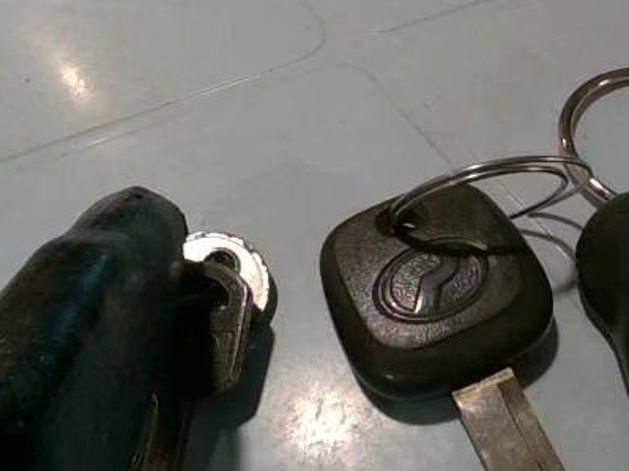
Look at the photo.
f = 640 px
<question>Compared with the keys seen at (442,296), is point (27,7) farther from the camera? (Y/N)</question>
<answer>Y</answer>
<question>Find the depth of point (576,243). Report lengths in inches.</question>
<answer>4.2 inches</answer>
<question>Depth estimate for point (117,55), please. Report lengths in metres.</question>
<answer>0.150 metres</answer>
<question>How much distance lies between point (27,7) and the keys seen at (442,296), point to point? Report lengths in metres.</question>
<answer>0.136 metres</answer>
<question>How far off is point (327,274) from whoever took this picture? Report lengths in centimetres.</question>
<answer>10.2 centimetres</answer>
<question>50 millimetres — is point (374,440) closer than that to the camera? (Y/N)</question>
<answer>N</answer>
